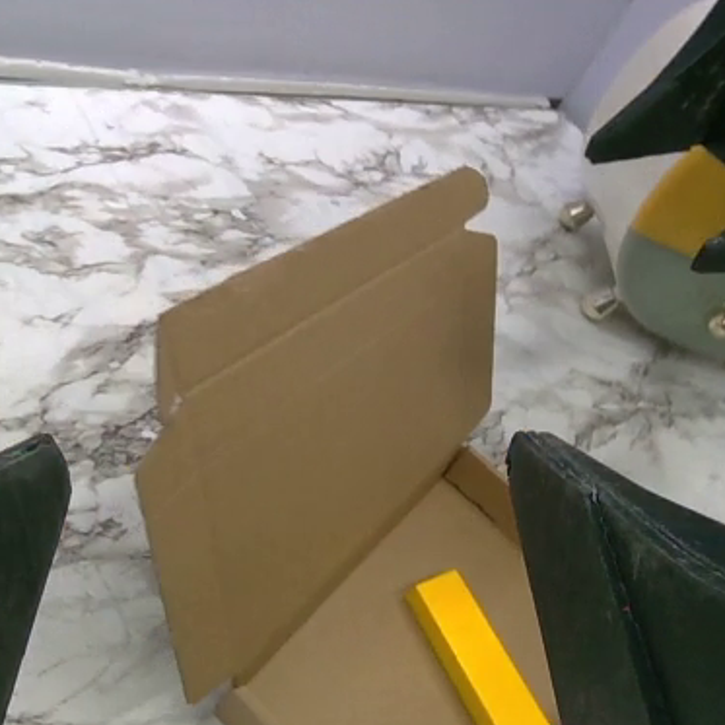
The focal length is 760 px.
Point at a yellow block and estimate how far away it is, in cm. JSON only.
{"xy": [492, 687], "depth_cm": 36.1}
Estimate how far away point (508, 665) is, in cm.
37.2
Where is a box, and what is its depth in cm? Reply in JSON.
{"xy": [310, 481], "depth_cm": 31.3}
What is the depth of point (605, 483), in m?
0.112
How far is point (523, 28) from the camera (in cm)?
81.8
